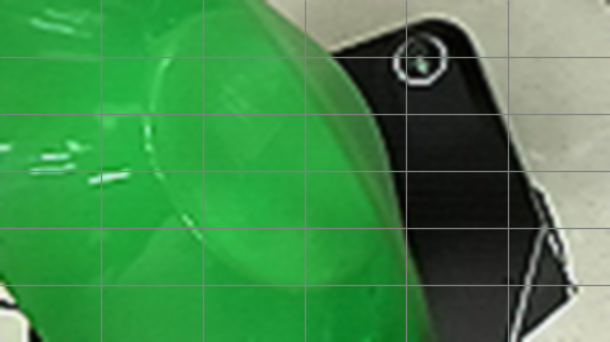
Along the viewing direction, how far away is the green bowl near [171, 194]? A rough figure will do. Roughly 20 cm.
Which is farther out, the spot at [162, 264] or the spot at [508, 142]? The spot at [508, 142].
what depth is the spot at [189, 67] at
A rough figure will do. Roughly 19 cm.
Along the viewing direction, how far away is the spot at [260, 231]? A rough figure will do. Roughly 19 cm.
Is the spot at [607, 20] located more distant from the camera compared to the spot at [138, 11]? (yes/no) Yes.
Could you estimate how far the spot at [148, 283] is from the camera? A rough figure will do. Roughly 20 cm.
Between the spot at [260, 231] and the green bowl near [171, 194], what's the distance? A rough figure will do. Roughly 5 cm.
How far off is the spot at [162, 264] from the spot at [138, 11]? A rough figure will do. Roughly 11 cm.
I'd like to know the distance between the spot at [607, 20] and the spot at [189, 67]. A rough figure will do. Roughly 76 cm.
